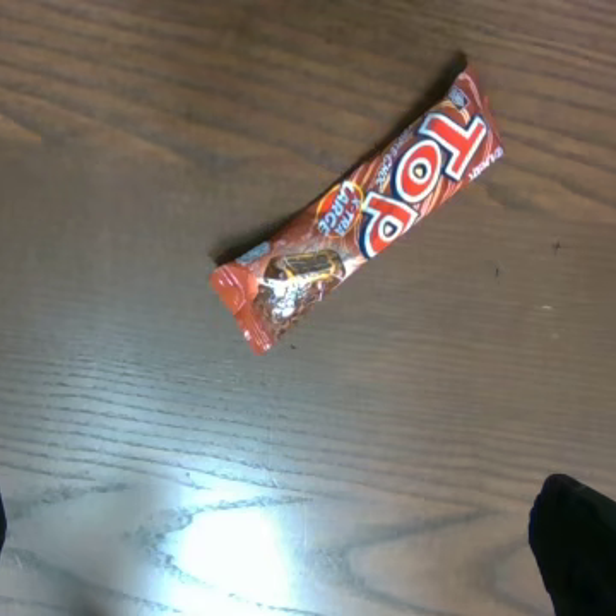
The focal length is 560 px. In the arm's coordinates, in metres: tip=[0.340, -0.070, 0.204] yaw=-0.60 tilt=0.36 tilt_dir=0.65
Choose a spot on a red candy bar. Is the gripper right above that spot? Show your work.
Red candy bar: pixel (288, 272)
Where the gripper would land: (216, 326)
Error right in the image ≈ 0.035 m
Error up in the image ≈ 0.031 m
Image right, in the arm's axes = (cos(yaw), sin(yaw)) = (cos(-0.60), sin(-0.60)) = (0.825, -0.565)
Image up, in the arm's axes = (-sin(yaw), cos(yaw)) = (0.565, 0.825)
Move = error right × image right + error up × image up = 0.035 × (0.825, -0.565) + 0.031 × (0.565, 0.825) = (0.046, 0.006) m
Target = tip + move = (0.340, -0.070) + (0.046, 0.006) = (0.386, -0.064) m
Length of the move = √(0.046² + 0.006²) = 0.046 m
Lined up (within 0.02 m)? 0.046 ≥ 0.02, so no
